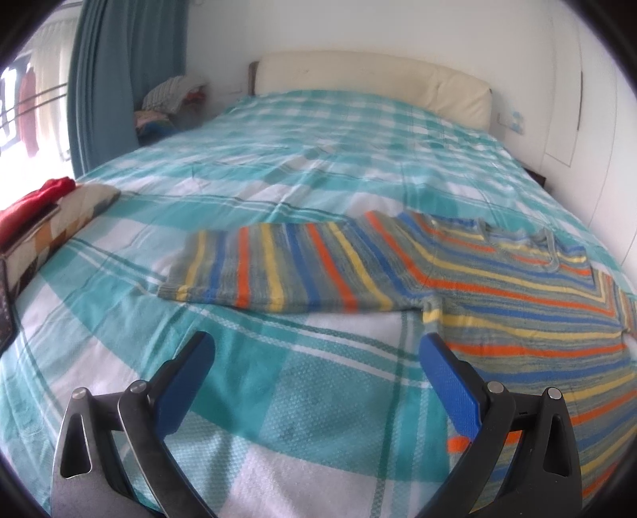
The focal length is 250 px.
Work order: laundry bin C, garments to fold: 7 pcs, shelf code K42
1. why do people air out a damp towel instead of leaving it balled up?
Spreading it out lets it dry faster, so it doesn't get musty or mildewed.
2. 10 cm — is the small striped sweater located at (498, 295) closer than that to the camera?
No.
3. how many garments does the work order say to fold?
The work order says to fold 7 pieces.
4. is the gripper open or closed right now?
Open
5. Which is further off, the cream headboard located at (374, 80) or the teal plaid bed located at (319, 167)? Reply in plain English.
The cream headboard.
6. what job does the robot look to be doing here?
It seems to be handling or folding a striped knit top laid out on the bed.
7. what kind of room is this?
A bedroom
